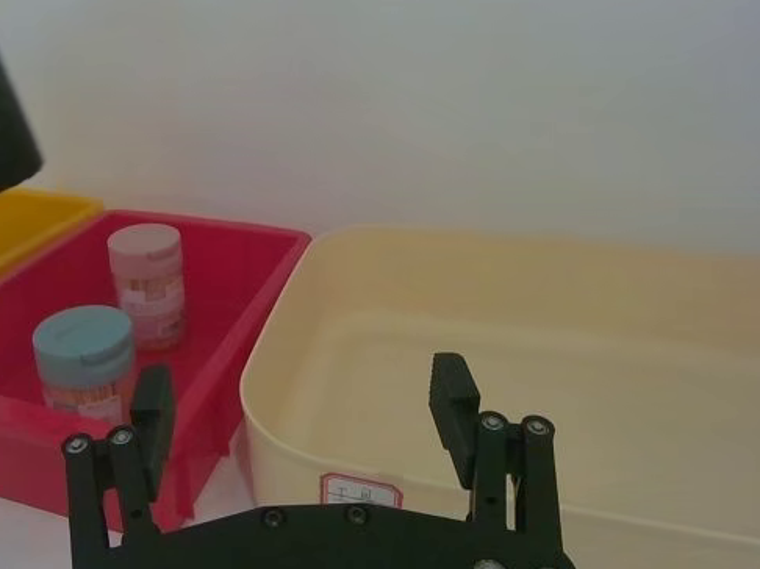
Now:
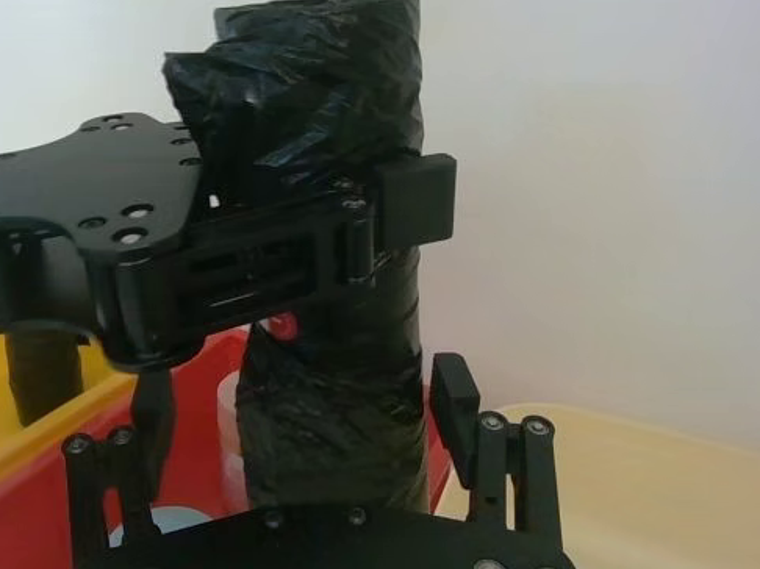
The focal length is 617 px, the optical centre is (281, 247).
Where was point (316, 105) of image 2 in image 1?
moved
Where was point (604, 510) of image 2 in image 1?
[416, 296]
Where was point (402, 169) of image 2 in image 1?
moved
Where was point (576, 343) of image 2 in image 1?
[387, 180]
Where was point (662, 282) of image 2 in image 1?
[440, 121]
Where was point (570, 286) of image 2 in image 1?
[378, 135]
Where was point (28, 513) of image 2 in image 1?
out of view
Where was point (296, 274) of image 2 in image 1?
moved
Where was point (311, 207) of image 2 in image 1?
moved
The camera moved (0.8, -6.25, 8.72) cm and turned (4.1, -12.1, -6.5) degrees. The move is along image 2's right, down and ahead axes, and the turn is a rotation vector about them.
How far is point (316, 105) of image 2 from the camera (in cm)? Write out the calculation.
Same point in image 1: it moved, so can't triangulate
Estimated depth ≈ 12.2 cm
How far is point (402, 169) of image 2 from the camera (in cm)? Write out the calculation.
Same point in image 1: it moved, so can't triangulate
Estimated depth ≈ 12.7 cm
